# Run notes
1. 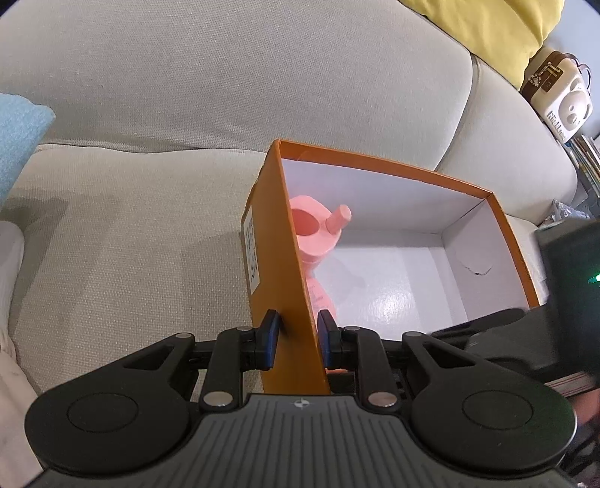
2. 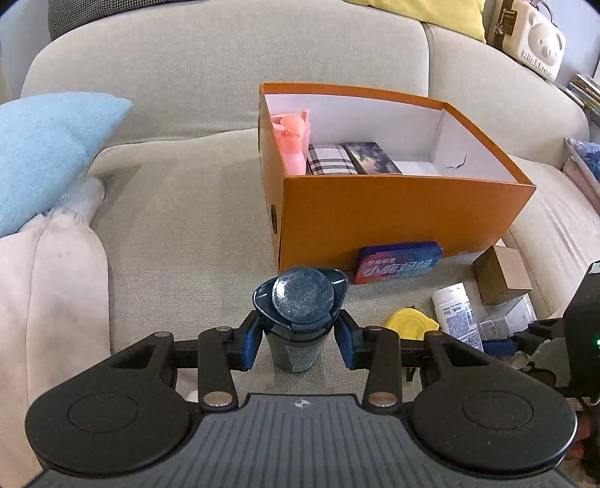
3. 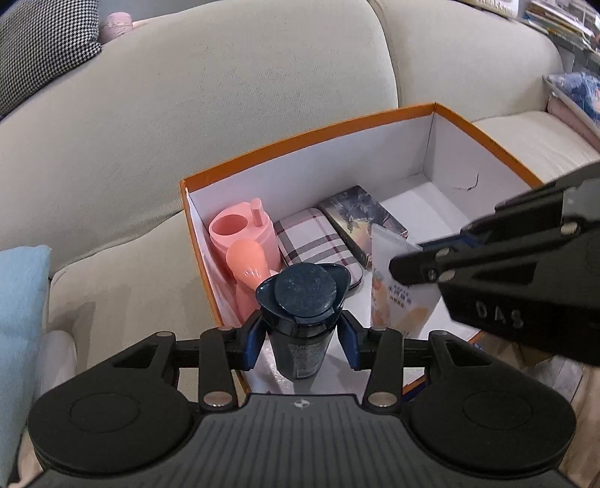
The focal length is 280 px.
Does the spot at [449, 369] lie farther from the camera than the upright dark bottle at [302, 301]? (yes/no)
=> No.
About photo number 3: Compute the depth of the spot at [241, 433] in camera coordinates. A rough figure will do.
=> 5 cm.
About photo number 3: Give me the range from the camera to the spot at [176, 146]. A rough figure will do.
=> 35 cm.
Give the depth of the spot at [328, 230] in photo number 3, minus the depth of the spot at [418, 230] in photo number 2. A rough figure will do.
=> 5 cm.
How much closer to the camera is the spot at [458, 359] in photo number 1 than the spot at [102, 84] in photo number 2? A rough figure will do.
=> 31 cm.
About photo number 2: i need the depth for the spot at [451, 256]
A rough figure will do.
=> 30 cm.
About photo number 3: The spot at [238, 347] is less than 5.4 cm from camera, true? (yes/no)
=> No.
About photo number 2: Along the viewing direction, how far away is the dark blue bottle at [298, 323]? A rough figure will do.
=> 11 cm.
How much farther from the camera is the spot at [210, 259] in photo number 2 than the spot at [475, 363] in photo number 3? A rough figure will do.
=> 22 cm.
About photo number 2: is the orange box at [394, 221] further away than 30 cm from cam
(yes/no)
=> No.
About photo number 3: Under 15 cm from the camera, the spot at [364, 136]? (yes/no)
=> No.
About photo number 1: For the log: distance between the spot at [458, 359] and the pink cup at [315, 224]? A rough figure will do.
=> 15 cm.
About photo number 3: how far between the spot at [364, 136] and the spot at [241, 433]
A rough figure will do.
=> 28 cm.
